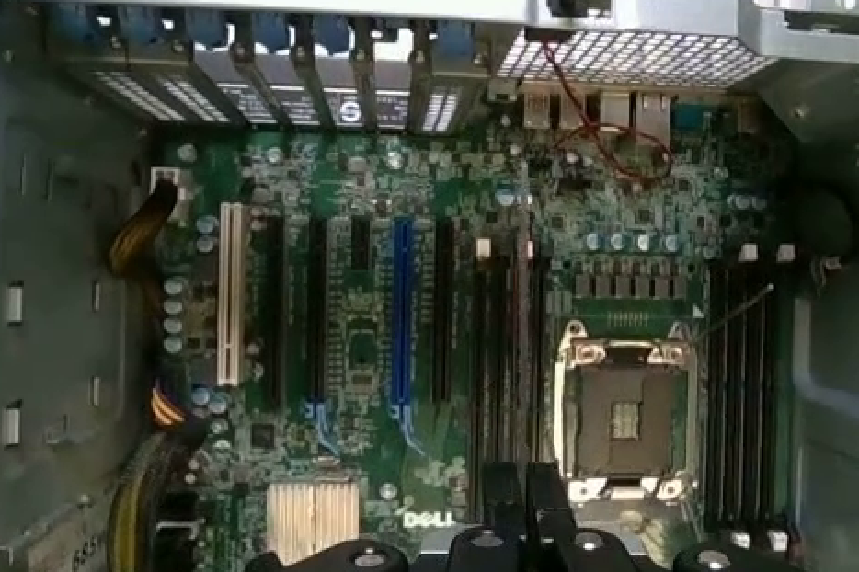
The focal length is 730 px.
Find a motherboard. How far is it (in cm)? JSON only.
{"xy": [401, 311], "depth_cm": 35.8}
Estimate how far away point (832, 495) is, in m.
0.35
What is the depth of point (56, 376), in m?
0.26
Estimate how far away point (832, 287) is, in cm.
35.8
